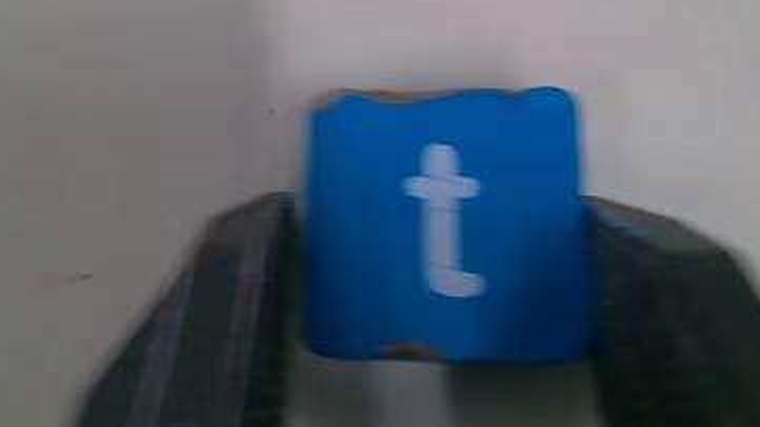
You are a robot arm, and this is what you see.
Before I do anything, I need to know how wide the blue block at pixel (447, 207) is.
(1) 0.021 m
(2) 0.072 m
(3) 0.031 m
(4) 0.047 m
(3)
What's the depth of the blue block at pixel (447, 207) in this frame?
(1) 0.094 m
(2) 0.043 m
(1)
